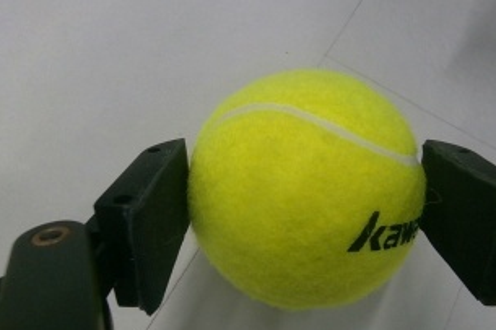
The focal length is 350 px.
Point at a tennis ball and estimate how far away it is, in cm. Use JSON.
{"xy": [306, 186], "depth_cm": 6.9}
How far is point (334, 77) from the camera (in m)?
0.082
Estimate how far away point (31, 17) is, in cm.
15.0
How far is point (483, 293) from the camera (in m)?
0.080
